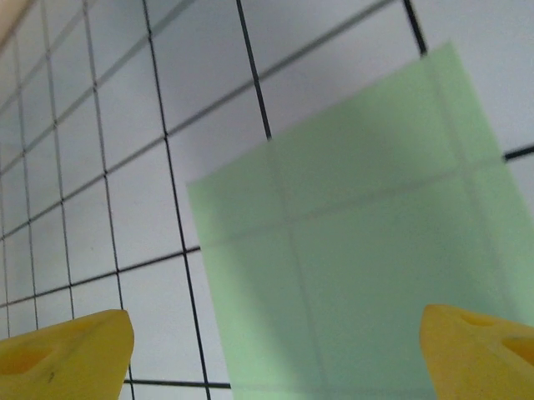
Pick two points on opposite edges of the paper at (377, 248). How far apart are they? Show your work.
Physical size ≈ 19.5 cm
Edge pixels: (218, 320), (515, 187)
Apparent size = √((515 - 218)² + (320 - 187)²) = 325 px
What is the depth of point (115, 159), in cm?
32.4
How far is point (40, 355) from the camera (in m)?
0.07
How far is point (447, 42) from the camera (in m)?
0.16
